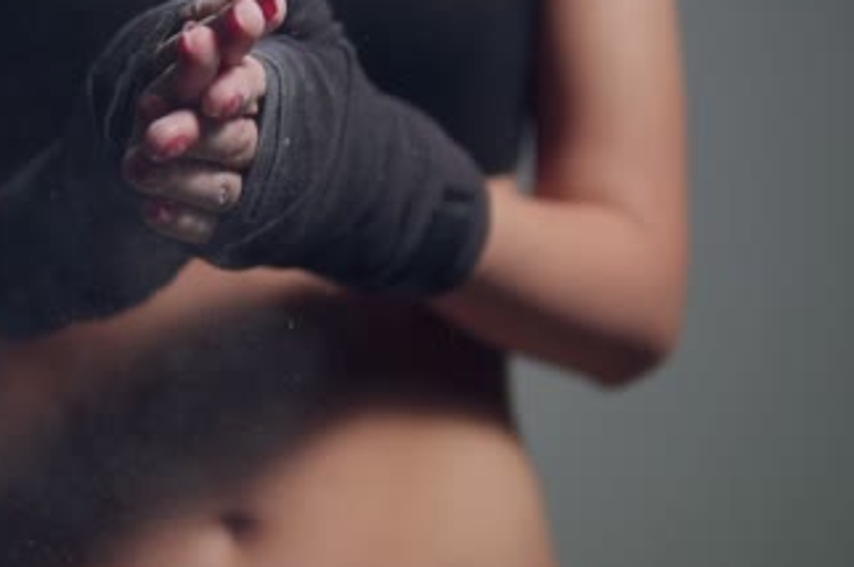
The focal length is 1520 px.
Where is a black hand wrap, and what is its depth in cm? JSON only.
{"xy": [70, 213], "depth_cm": 64.2}
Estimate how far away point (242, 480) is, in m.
0.711
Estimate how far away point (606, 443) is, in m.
0.854
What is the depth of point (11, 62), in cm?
66.0
